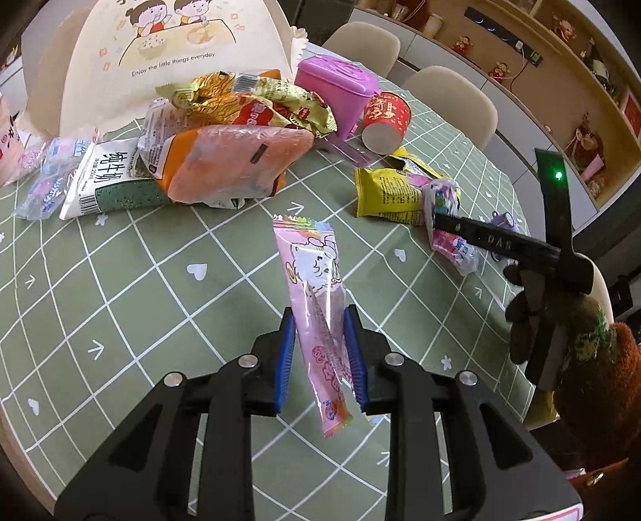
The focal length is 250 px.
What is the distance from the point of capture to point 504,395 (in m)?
0.177

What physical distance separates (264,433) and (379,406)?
0.326 feet

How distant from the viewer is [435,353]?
181mm

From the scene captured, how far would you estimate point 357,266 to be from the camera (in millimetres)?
198

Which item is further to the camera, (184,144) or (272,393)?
(184,144)

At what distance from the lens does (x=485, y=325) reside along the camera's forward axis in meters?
0.213

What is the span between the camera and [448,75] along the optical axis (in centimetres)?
65.0

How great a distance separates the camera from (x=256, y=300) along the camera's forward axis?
161mm

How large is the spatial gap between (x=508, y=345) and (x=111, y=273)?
393 millimetres

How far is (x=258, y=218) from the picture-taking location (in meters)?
0.192

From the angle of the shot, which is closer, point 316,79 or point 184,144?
point 184,144

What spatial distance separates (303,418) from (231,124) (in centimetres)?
19.3

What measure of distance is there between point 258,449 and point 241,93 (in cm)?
22.9

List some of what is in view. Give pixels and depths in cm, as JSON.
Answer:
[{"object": "long pink wrapper", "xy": [317, 297], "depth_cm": 10.5}]

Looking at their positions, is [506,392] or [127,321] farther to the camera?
[506,392]

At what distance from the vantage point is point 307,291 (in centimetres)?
10.6

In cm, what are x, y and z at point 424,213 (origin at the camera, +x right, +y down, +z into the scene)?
(10.9, -4.5, 23.4)

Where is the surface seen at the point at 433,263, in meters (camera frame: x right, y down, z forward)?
(0.115, 0.006, 0.228)
